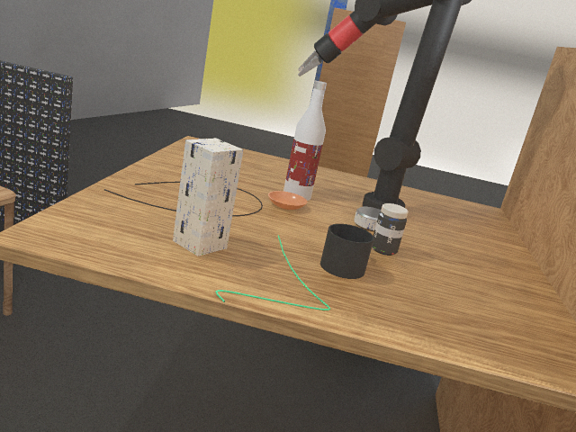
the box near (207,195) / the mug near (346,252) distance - 0.28 m.
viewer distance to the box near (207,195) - 0.96 m.
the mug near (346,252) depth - 1.02 m.
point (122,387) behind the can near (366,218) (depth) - 0.42 m.
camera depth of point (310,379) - 1.94 m.
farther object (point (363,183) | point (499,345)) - Point (363,183).
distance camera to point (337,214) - 1.37 m.
